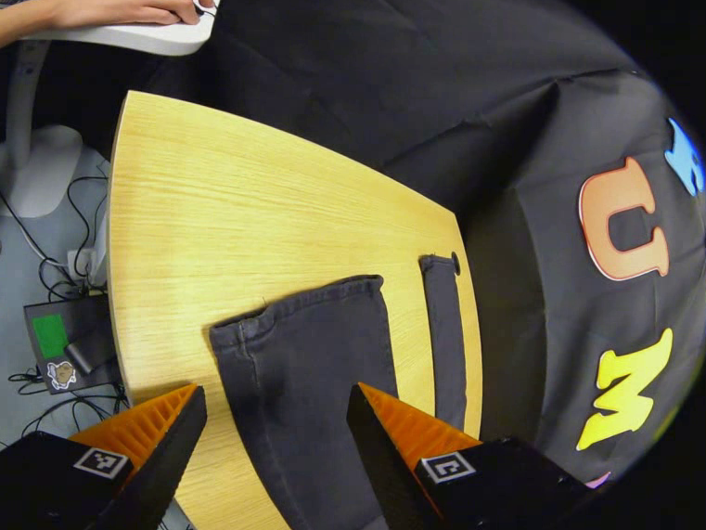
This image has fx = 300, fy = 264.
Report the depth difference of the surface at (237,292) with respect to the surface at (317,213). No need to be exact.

Just about -94mm.

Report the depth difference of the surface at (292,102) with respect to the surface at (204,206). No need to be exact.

Just about 502mm.

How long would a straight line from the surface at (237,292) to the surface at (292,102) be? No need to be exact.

About 719mm.

